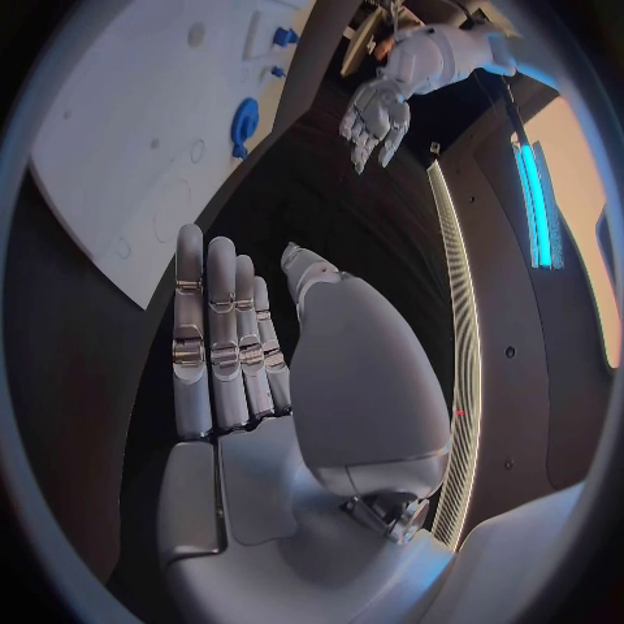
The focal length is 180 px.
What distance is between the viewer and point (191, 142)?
0.13 metres

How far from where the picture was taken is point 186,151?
0.424 ft
